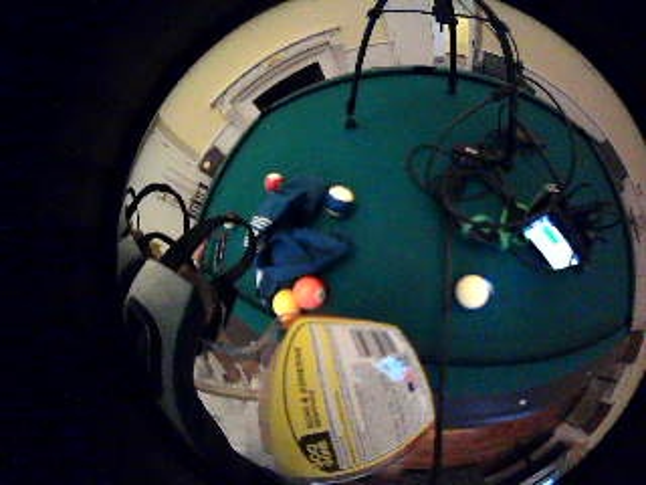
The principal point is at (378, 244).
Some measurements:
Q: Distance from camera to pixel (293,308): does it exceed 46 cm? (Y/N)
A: N
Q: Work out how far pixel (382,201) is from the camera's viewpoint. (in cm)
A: 32.2 cm
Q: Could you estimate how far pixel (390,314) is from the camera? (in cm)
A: 24.9 cm
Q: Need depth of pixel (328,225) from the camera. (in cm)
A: 32.7 cm
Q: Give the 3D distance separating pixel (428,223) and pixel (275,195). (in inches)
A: 11.6 in
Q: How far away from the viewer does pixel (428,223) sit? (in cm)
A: 28.8 cm
